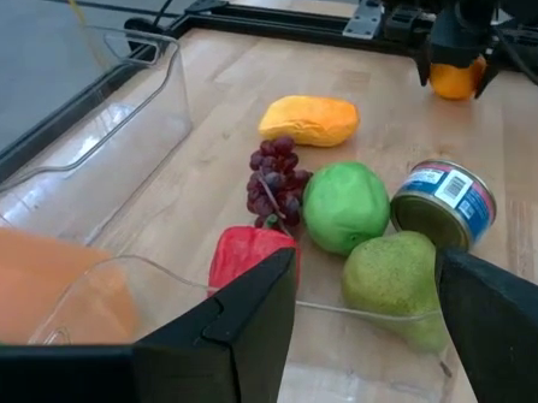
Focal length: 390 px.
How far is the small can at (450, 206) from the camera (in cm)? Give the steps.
Actual size ~ 7.8 cm
Edges: (402, 184), (490, 225)
Apparent size = sqrt((490 - 402)**2 + (225 - 184)**2) = 97 px
Depth = focal length * actual size / apparent size = 390 * 7.8 / 97 = 31.4 cm
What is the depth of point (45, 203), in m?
0.321
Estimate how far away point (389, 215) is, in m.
0.332
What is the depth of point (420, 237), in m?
0.299
